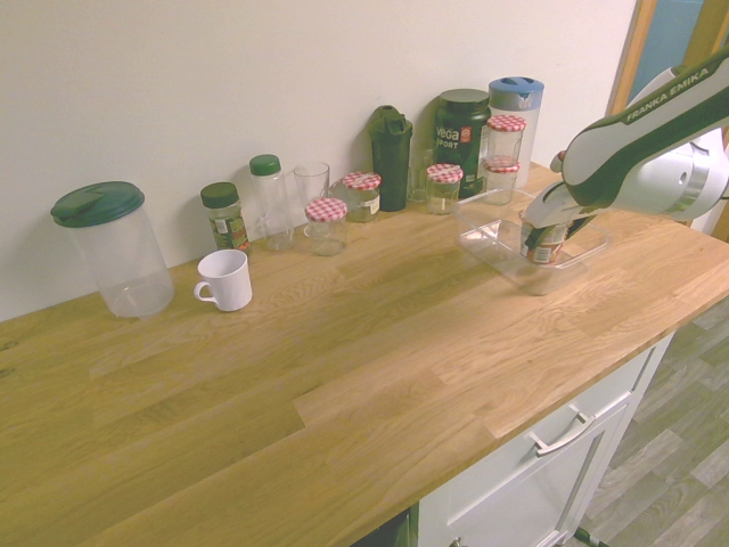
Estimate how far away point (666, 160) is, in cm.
48.9
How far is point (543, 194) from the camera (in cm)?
66.1
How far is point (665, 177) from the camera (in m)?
0.49
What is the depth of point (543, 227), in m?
0.74
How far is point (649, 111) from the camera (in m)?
0.44
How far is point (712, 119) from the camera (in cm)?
39.1
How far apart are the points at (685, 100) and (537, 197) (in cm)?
27.1
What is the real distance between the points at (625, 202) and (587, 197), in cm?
4.3
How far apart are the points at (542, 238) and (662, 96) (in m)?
0.35
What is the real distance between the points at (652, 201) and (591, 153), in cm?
9.0
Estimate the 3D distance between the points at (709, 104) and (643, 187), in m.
0.12
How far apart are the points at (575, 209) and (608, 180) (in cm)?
20.4
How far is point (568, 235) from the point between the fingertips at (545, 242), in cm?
4.1
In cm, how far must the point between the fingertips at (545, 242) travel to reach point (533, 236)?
5.1
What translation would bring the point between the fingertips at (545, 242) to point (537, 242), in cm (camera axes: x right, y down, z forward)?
-3.0, 0.3, -4.2
